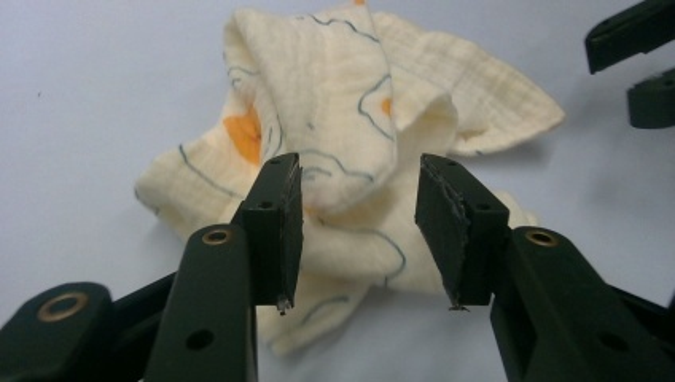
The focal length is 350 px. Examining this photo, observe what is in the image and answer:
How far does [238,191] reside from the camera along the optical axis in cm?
13.3

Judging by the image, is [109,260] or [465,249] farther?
[109,260]

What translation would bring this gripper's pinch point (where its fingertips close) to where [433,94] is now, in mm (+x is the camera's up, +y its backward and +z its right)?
(39, -22, 27)

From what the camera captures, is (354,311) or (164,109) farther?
(164,109)

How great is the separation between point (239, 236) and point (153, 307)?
2.1cm

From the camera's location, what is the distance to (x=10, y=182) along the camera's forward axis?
169 millimetres

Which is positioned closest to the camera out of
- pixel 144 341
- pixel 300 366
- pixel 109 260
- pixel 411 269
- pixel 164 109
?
pixel 144 341

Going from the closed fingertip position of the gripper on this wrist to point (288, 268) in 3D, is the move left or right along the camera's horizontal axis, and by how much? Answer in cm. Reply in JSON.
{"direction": "left", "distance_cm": 2.1}

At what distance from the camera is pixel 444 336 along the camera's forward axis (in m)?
0.132

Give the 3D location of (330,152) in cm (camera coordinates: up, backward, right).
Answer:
(1.2, -11.0, -0.2)

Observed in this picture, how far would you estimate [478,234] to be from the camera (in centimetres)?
7.5

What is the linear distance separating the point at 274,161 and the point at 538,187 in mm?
137

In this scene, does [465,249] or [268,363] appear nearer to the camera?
[465,249]

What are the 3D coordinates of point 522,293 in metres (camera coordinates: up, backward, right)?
(-0.019, -0.064, 0.034)

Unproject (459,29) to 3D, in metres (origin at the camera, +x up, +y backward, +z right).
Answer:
(0.113, -0.241, 0.085)

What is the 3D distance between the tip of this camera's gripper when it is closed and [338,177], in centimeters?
1.3

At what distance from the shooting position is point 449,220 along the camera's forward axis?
0.274 feet

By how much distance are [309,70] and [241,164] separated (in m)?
0.046

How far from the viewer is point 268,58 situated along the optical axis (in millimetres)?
132

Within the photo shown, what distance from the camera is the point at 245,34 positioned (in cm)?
14.3

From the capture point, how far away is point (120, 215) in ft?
0.523

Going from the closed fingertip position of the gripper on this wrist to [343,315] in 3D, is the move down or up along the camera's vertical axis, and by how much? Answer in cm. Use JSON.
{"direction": "down", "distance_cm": 4.5}

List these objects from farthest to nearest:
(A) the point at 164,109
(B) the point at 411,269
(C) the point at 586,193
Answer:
(A) the point at 164,109, (C) the point at 586,193, (B) the point at 411,269

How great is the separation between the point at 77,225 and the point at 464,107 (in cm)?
19.4

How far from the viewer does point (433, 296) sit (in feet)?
0.460

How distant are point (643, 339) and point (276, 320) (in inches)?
3.91

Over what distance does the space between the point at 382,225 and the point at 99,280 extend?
121 mm
